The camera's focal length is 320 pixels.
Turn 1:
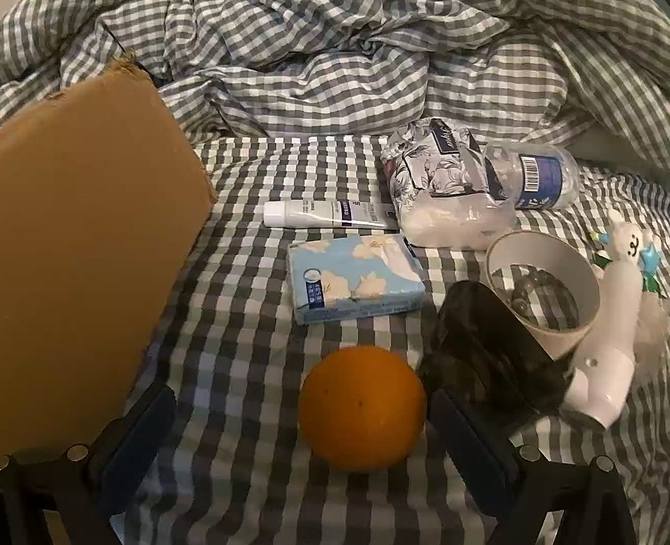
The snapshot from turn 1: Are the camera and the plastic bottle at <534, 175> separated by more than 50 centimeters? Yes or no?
No
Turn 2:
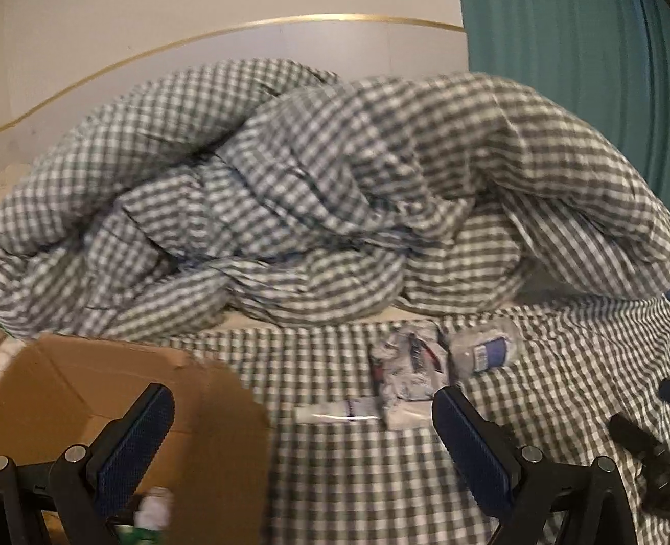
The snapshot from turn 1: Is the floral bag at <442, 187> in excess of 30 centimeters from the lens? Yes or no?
No
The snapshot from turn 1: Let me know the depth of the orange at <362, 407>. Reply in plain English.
That's 10.0 centimeters.
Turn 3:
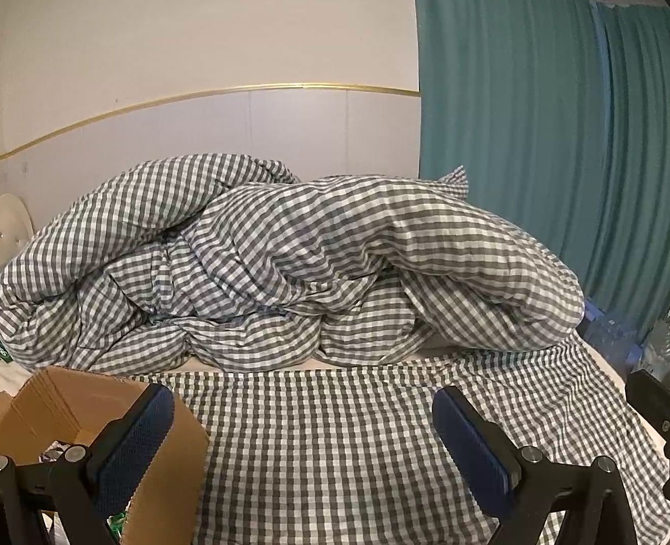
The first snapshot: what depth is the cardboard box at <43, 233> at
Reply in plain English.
It's about 7.2 centimeters away.
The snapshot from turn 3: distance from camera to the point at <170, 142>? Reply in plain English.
Its depth is about 112.1 centimeters.
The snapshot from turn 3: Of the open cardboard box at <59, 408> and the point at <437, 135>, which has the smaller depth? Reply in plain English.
That's the open cardboard box at <59, 408>.
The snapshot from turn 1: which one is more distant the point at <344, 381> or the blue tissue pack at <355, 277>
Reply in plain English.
That would be the blue tissue pack at <355, 277>.
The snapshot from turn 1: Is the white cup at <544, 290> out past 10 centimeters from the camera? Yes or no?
Yes
